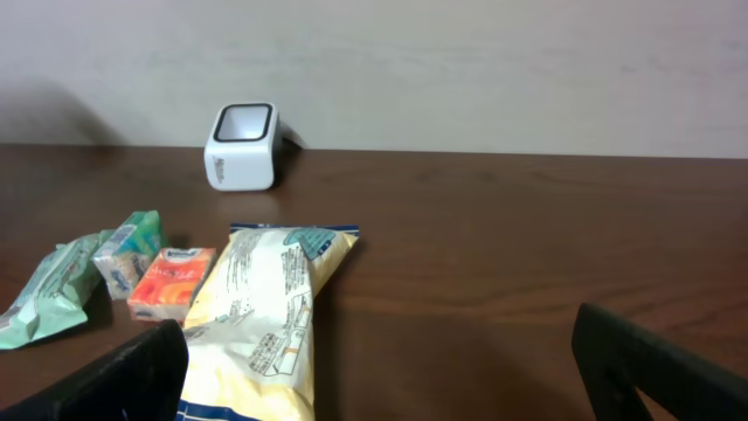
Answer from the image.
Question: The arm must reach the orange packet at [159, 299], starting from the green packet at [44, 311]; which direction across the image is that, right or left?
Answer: right

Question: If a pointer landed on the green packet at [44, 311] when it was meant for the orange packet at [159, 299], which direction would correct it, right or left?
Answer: right

